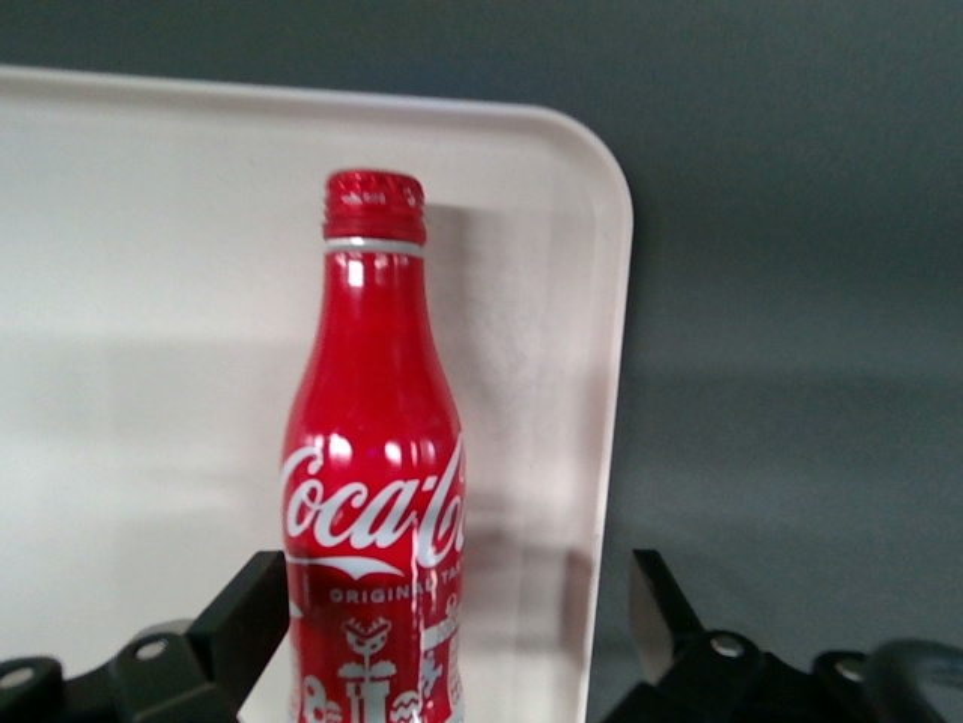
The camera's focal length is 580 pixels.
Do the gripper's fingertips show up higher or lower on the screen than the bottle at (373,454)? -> lower
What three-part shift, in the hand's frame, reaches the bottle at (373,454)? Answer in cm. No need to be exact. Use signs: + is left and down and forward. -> (+2, -3, -2)
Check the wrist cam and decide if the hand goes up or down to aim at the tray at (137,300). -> up
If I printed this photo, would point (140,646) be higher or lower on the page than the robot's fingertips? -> lower
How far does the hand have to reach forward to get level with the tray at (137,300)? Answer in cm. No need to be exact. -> 5
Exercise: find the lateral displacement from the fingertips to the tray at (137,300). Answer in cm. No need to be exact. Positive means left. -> +11
